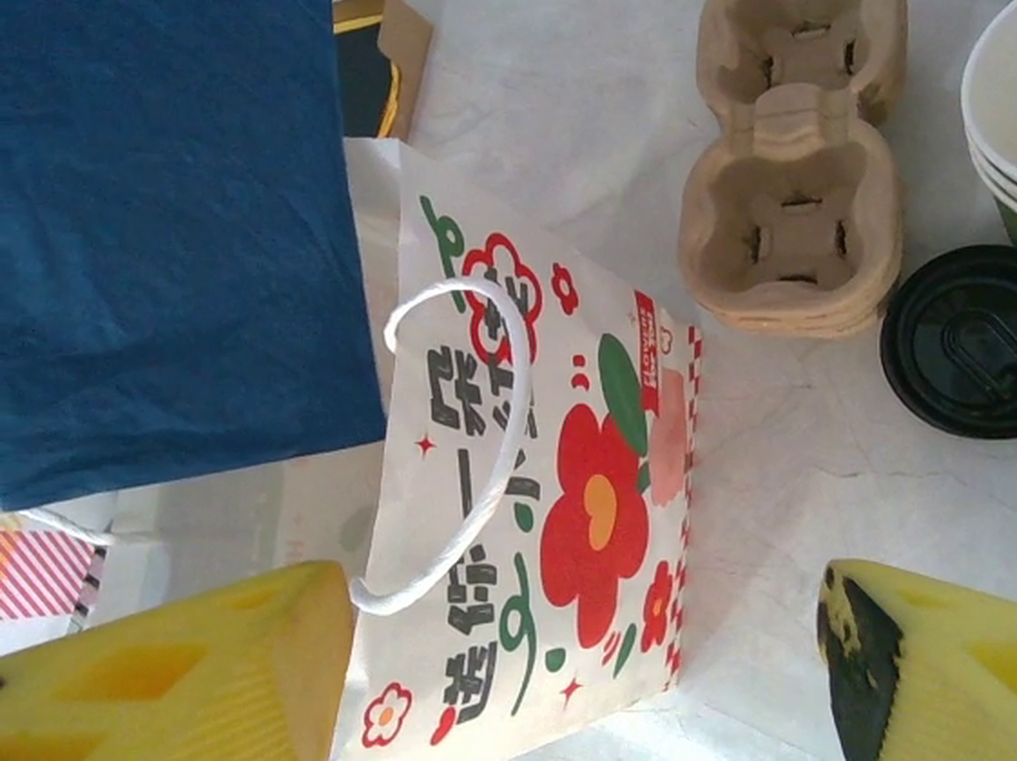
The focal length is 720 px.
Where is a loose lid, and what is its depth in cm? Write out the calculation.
Pixel: (992, 339)
Endpoints: (992, 245), (992, 439)
Apparent span = 439 - 245 = 194 px
Actual span ≈ 9.0 cm
Depth = focal length * actual span / apparent span = 720 * 9.0 / 194 = 33.4 cm
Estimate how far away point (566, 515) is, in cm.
28.1
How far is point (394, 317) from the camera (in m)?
0.190
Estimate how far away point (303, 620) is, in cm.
7.9
